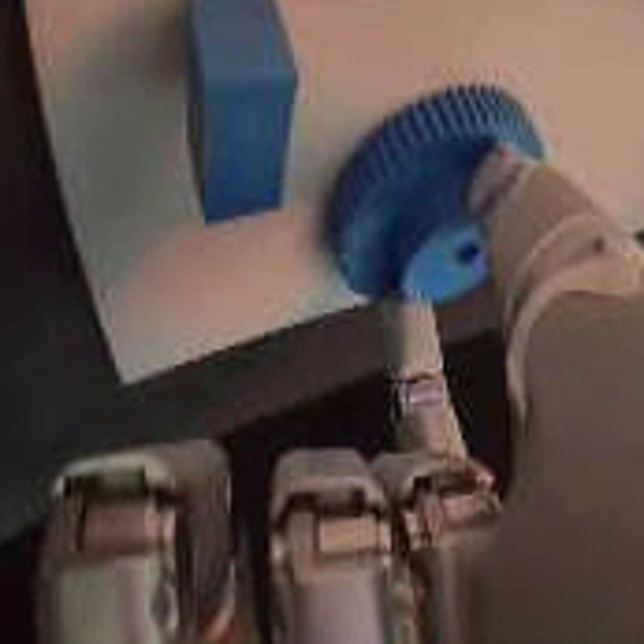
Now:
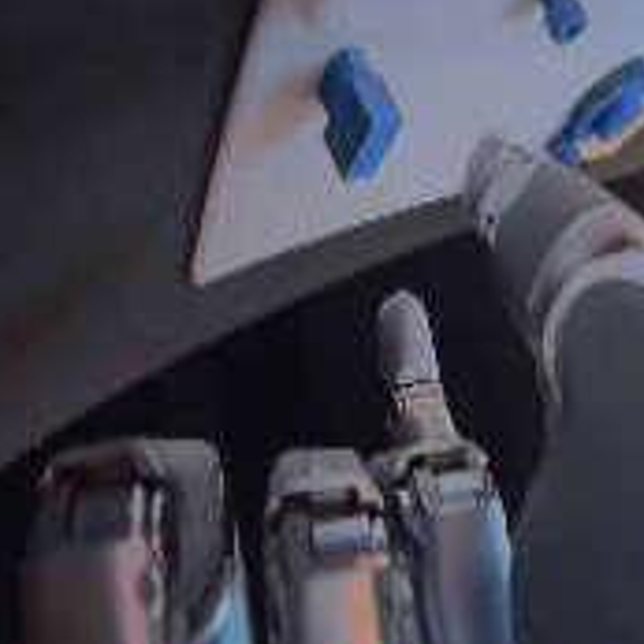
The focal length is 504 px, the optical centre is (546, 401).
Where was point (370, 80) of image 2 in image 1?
[249, 10]
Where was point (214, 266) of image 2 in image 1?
[134, 365]
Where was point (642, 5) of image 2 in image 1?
out of view
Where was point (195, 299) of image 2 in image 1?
[153, 398]
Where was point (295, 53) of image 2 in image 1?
out of view
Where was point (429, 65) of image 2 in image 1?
[424, 8]
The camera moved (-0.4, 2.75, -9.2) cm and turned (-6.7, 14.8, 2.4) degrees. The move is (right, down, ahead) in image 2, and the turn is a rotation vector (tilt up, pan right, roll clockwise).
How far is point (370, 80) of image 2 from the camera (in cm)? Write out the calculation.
In image 1: (249, 10)
Lens distortion: too large to triangulate
Depth by eye ≈ 12.8 cm
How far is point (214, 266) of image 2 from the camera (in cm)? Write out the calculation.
In image 1: (134, 365)
Lens distortion: too large to triangulate
Depth by eye ≈ 17.0 cm
